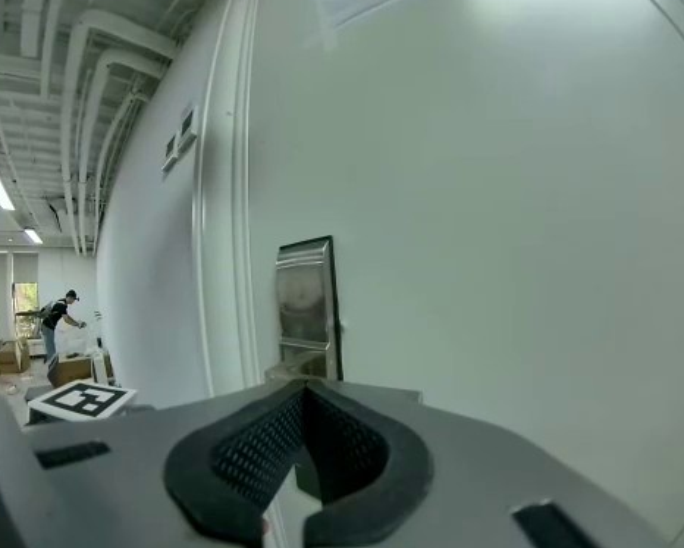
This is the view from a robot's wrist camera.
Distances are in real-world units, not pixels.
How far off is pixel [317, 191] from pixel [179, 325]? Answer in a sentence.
It's about 0.415 meters.

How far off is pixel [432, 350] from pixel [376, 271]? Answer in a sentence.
It's about 0.077 meters.

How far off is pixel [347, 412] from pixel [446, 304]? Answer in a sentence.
It's about 0.118 meters.

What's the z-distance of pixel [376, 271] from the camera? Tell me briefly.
About 0.188 meters from the camera.

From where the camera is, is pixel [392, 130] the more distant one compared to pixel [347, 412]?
Yes

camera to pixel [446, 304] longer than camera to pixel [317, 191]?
No

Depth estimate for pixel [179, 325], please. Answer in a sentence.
Pixel [179, 325] sits about 0.392 meters away.

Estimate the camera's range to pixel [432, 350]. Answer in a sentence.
Its depth is about 0.165 meters.

